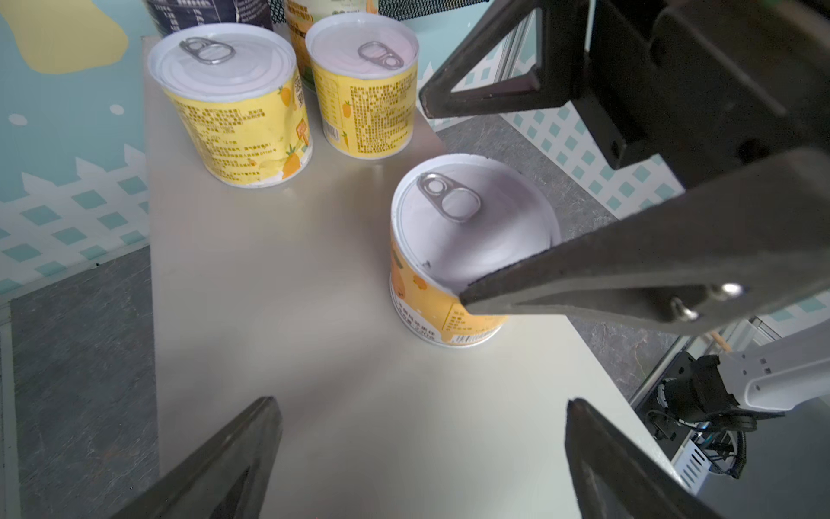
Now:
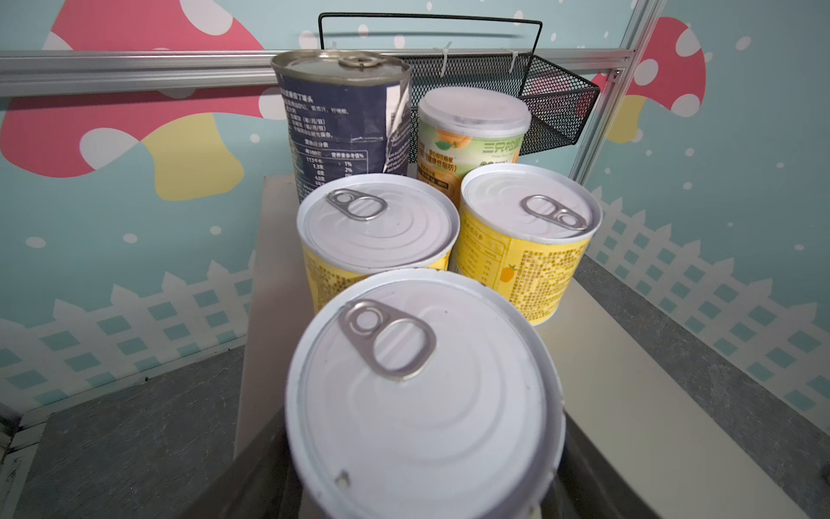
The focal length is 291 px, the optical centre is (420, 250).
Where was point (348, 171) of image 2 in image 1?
[199, 20]
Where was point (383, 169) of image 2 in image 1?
[236, 18]
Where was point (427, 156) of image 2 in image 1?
[287, 6]
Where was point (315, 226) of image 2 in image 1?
[170, 69]
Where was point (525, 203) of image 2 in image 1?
[362, 49]
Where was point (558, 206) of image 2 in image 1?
[387, 51]
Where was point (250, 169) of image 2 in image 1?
[133, 33]
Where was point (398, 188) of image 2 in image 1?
[244, 36]
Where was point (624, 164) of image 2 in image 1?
hidden
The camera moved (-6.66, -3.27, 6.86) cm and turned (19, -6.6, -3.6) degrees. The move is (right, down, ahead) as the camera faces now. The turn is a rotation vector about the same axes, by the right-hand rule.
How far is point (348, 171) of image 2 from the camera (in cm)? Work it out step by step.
Match in image 1: (199, 20)
Lens distortion: small, but non-square pixels can throw off triangulation
Depth ~ 15.9 cm
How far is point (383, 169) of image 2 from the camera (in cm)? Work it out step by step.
Match in image 1: (236, 18)
Lens distortion: small, but non-square pixels can throw off triangulation
Depth ~ 16.7 cm
